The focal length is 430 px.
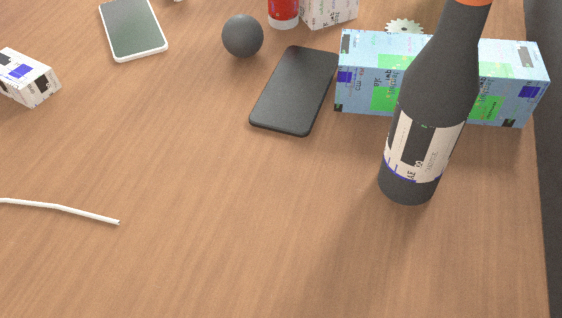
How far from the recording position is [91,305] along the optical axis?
1.233 feet

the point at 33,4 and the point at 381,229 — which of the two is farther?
the point at 33,4

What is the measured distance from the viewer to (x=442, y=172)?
40.4 cm

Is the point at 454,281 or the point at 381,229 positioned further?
the point at 381,229

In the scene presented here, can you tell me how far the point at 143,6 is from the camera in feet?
2.18

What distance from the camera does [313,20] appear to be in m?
0.61

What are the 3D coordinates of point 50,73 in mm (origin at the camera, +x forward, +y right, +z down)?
(538, -290, -107)

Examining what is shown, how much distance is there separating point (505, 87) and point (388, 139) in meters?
0.16

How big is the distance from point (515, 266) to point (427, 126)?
0.16 meters

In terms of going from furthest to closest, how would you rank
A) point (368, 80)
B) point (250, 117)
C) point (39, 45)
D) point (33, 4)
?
point (33, 4)
point (39, 45)
point (250, 117)
point (368, 80)

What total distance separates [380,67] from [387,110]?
2.49 inches

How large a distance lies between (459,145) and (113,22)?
1.683ft

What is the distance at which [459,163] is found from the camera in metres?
0.47

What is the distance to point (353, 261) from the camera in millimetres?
397

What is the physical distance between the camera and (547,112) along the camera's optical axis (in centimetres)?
65.5

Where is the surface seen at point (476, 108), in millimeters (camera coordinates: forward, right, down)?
(483, 221, -57)

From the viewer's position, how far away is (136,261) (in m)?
0.40
